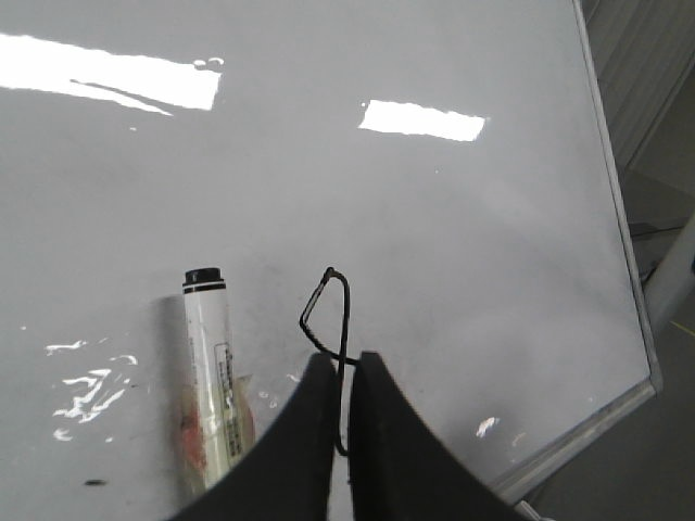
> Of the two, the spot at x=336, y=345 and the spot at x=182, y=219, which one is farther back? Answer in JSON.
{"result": "spot at x=336, y=345"}
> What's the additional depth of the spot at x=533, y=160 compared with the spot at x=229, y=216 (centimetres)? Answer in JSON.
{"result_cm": 21.9}
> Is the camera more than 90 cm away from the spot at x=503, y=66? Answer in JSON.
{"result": false}
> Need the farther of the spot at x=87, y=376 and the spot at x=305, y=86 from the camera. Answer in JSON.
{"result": "spot at x=305, y=86"}
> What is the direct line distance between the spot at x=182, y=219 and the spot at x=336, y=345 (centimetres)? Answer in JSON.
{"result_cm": 10.0}
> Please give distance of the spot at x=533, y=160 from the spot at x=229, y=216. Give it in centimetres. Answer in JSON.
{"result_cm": 30.8}
